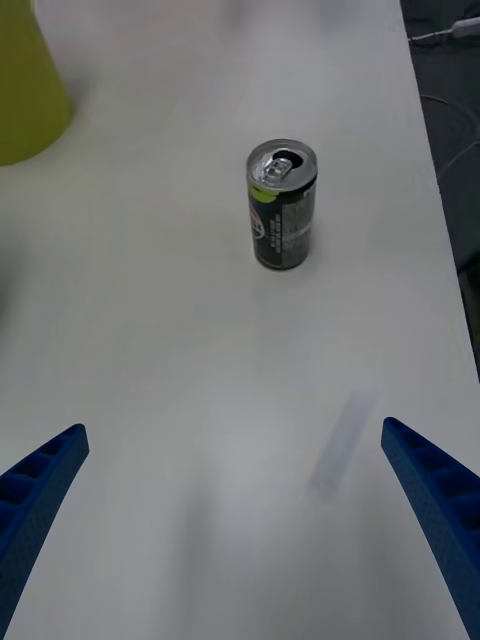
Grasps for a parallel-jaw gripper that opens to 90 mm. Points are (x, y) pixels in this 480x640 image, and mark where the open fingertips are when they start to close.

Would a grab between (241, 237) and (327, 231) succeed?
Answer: No

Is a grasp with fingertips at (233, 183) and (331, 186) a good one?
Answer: Yes

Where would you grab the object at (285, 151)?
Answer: [[235, 193], [327, 192]]

